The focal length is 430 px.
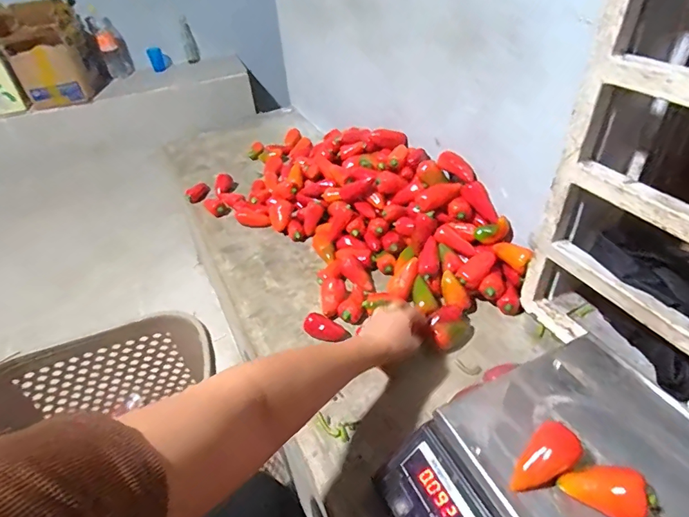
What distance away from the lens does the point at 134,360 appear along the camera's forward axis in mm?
839

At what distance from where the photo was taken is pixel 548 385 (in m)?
0.461

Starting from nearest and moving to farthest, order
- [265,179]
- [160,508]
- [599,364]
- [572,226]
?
[160,508] < [599,364] < [572,226] < [265,179]

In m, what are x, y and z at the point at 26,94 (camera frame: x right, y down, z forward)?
(-1.370, -0.705, 1.853)

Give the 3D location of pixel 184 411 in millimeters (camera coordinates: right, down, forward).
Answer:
(-113, 107, 301)

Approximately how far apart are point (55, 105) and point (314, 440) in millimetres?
2098

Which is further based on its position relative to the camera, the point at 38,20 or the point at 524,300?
the point at 38,20

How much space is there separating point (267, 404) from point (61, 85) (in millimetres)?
2133

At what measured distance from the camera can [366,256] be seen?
2.578 ft

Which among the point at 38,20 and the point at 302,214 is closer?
the point at 302,214

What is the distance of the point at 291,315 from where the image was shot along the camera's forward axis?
0.708 m

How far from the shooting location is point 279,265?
816 millimetres

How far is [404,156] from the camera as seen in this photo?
31.66 inches

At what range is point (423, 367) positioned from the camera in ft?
2.048

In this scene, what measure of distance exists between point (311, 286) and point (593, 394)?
44.6 cm

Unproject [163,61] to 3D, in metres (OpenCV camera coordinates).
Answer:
(-0.974, -1.062, 2.325)

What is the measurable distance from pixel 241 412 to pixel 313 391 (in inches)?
3.72

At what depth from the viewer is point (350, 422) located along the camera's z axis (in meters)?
0.564

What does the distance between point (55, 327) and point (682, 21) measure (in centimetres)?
166.7

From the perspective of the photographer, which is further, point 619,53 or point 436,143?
point 436,143

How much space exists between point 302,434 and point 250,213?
523 millimetres

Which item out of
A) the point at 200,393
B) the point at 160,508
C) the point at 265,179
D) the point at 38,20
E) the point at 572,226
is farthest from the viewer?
the point at 38,20

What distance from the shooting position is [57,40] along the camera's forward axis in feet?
5.993
